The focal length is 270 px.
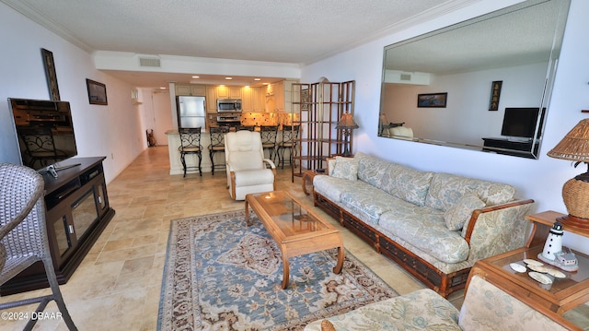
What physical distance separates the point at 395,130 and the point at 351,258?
1919 millimetres

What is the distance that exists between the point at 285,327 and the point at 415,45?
10.8 ft

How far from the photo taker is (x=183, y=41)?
4000mm

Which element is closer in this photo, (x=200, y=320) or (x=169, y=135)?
(x=200, y=320)

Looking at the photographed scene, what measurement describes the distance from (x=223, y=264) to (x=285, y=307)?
822 millimetres

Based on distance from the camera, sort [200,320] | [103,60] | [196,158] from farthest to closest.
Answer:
[196,158]
[103,60]
[200,320]

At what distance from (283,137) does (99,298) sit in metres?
4.86

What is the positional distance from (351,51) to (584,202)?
3.61 m

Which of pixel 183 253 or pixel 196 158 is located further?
pixel 196 158

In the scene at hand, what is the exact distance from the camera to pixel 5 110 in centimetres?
248

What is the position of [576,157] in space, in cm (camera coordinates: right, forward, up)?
(165, 155, 5)

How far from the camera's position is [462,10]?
2627 millimetres

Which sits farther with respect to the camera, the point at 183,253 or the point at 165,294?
the point at 183,253

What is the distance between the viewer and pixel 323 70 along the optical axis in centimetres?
535

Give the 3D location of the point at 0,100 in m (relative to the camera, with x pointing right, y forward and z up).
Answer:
(-2.67, 2.41, 0.59)

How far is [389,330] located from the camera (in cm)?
124

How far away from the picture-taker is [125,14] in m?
2.89

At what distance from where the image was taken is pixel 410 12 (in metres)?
2.86

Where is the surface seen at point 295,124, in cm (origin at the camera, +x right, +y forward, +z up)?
(3, 669, 102)

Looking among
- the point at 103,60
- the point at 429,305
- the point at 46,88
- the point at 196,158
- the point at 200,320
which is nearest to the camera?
the point at 429,305

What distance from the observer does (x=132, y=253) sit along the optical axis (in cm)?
265

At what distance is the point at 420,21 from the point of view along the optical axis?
306cm

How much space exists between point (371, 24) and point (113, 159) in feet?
18.0
